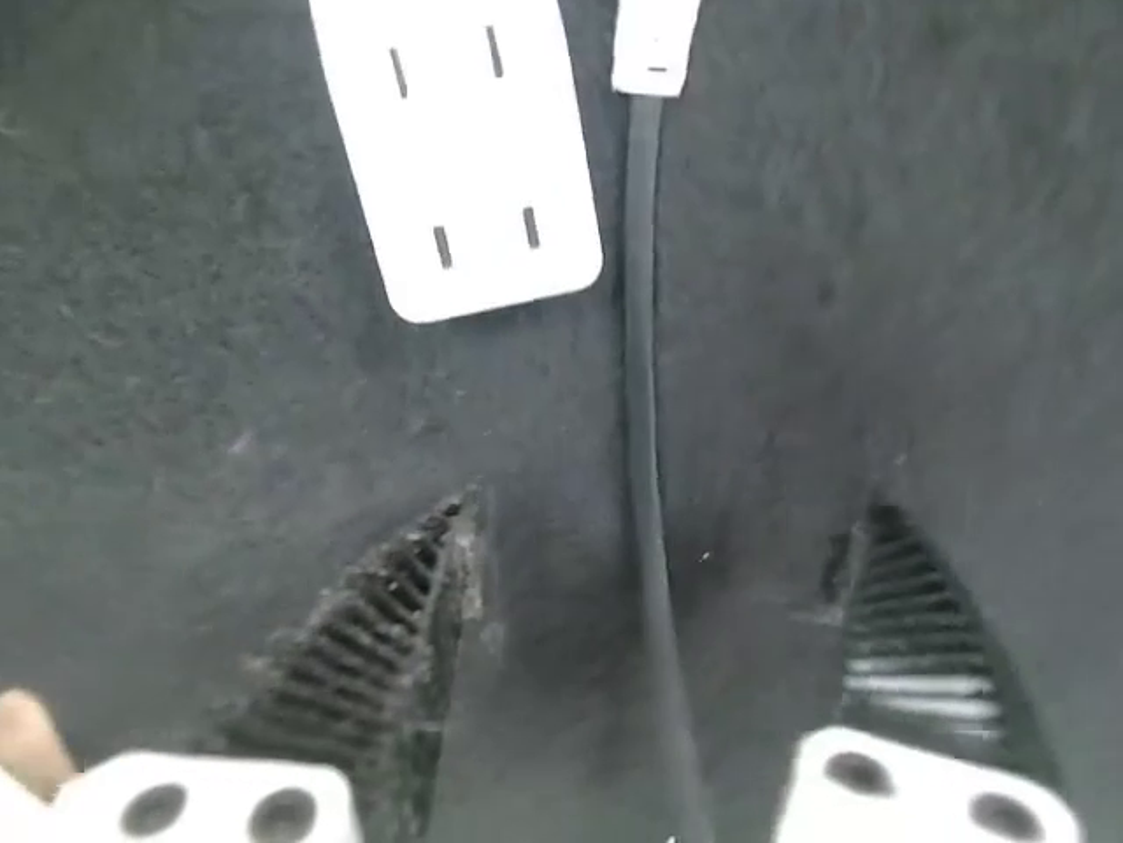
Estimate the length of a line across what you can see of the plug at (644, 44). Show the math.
Real size ≈ 1.2 cm
Endpoints: (615, 41), (690, 50)
Apparent size = √((690 - 615)² + (50 - 41)²) = 76 px
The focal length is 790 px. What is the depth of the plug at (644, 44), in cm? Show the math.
Distance = focal length · real size / apparent size = 790 · 1.2 / 76 = 12.5 cm
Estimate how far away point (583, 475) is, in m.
0.146
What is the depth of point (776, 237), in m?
0.135
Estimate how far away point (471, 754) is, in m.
0.166
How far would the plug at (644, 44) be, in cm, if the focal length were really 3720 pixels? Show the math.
Distance = focal length · real size / apparent size = 3720 · 1.2 / 76 = 58.7 cm
